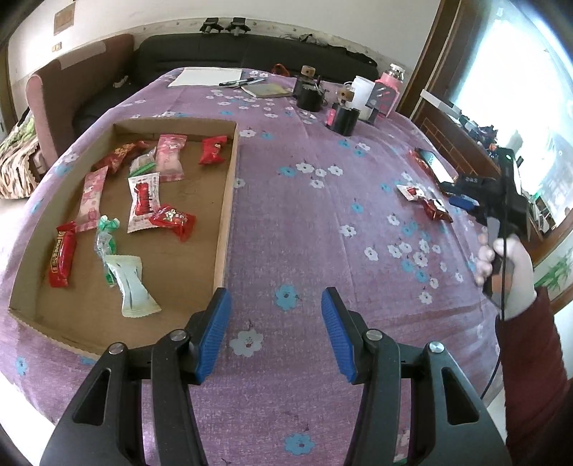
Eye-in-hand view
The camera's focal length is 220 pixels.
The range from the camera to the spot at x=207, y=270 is 7 inches.
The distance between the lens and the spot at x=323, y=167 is 12 inches.
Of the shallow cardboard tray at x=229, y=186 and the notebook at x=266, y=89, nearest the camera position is the shallow cardboard tray.
